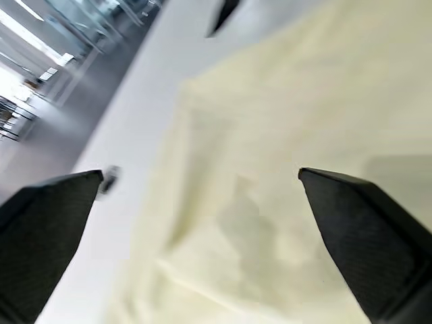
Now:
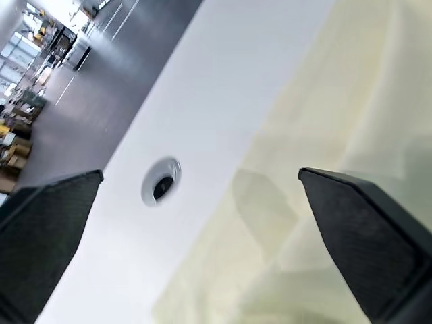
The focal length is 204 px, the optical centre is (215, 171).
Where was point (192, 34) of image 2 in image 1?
[130, 95]
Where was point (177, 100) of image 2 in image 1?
[122, 137]
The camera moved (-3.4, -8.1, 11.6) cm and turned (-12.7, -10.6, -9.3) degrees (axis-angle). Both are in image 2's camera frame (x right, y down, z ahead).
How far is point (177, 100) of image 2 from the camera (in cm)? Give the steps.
Same point in image 1: (122, 137)
Lens distortion: small
With the camera's turn undone = (122, 137) rotated by (12.7, 10.6, 9.3) degrees = (170, 80)
Disparity in y = 80 - 100 = -20 px
Pixels from centre = 80 - 171 = -91 px
Depth = (focal length * move down - pixels from centre * move ahead) / disparity = (204 * (-8.1) - (-91) * 11.6) / (-20) = (-1652.4 - (-1055.6)) / (-20) = -596.8 / (-20) = 29.8 cm
